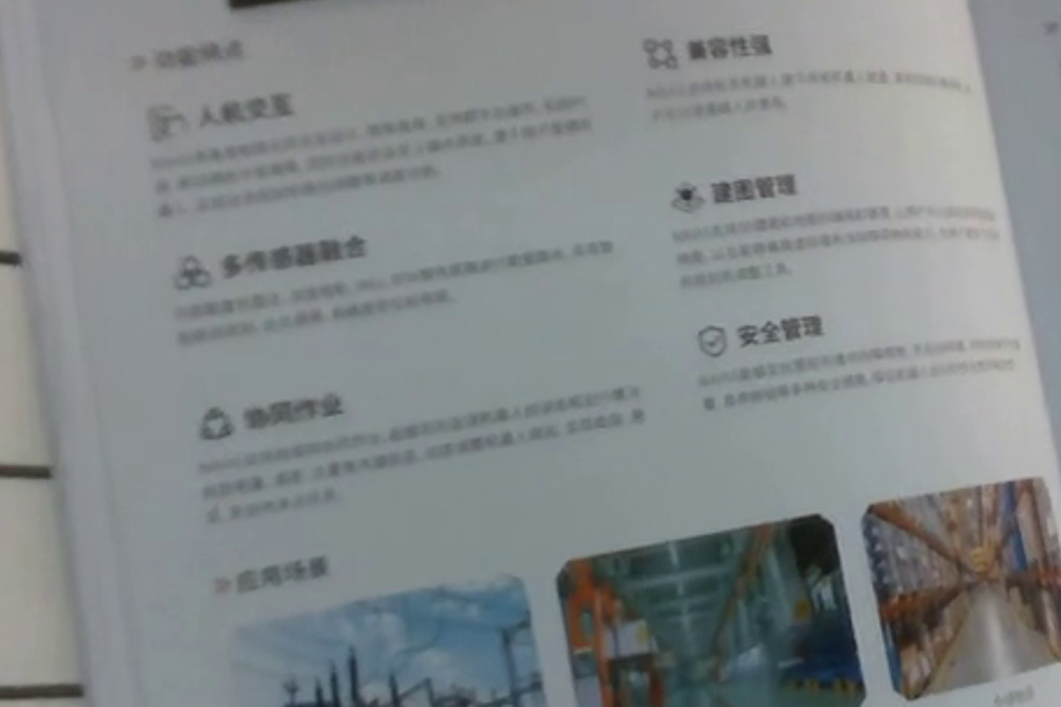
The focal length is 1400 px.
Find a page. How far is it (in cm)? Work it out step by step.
Location: (568, 522)
Endpoints: (67, 495), (1026, 331)
Span in the image = √((1026 − 67)² + (495 − 331)²) = 973 px
Physical span ≈ 22.5 cm
Distance from the camera = focal length × physical span ÷ span in the image = 1400 × 22.5 ÷ 973 = 32.4 cm
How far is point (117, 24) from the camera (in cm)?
32.0
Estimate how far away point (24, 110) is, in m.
0.31
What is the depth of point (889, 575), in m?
0.32
